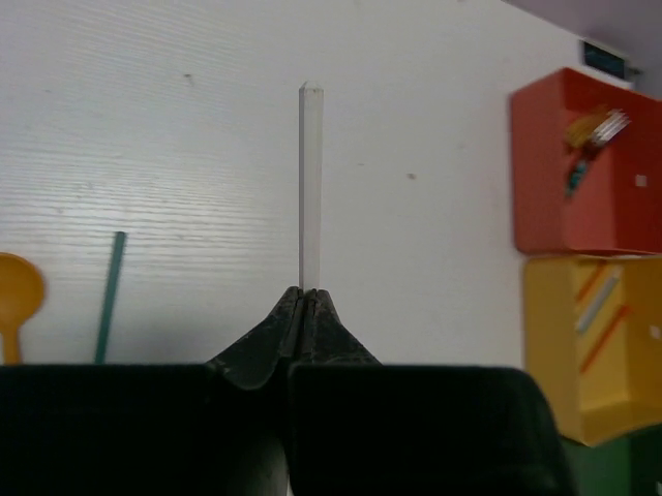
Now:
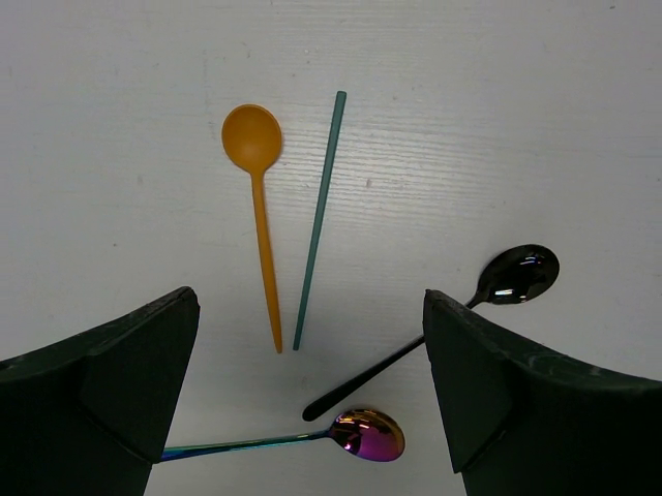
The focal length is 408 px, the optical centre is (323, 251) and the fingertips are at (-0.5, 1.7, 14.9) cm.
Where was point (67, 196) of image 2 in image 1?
out of view
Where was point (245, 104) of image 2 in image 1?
out of view
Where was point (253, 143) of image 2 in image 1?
[3, 302]
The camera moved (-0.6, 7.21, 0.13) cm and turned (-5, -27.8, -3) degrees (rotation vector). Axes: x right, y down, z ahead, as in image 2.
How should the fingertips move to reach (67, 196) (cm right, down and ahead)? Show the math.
In image 1: out of view, so can't triangulate
Estimated depth ≈ 30.0 cm
Right of the camera ≈ -19.1 cm
Down from the camera ≈ -4.1 cm
Offset = (right, down, depth) - fingertips = (-19.1, -4.1, 30.0) - (-0.5, 1.7, 14.9) = (-18.6, -5.8, 15.1) cm
Would the fingertips close on that exact spot? no
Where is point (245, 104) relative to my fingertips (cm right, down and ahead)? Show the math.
In image 1: out of view, so can't triangulate
Estimated depth ≈ 27.5 cm
Right of the camera = (x - centre x) * depth / focal length = (245 - 323) * 27.5 / 408 = -5.3 cm
Down from the camera = (y - centre y) * depth / focal length = (104 - 251) * 27.5 / 408 = -9.9 cm
Offset = (right, down, depth) - fingertips = (-5.3, -9.9, 27.5) - (-0.5, 1.7, 14.9) = (-4.8, -11.6, 12.6) cm
Would the fingertips close on that exact spot? no
